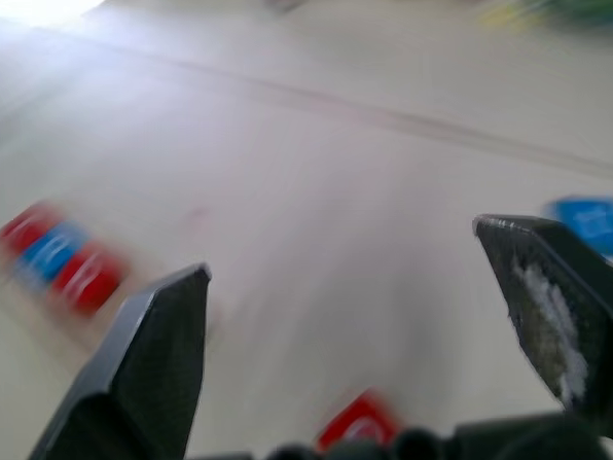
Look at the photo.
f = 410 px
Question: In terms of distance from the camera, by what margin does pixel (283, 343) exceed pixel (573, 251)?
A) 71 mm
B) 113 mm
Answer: B

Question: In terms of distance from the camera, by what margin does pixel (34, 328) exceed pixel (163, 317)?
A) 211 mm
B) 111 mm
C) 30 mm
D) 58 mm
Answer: B

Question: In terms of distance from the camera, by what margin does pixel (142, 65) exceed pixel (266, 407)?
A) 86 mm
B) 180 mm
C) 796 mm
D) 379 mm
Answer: B

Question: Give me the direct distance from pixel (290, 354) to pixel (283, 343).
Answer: 6 mm

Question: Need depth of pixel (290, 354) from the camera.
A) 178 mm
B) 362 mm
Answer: A

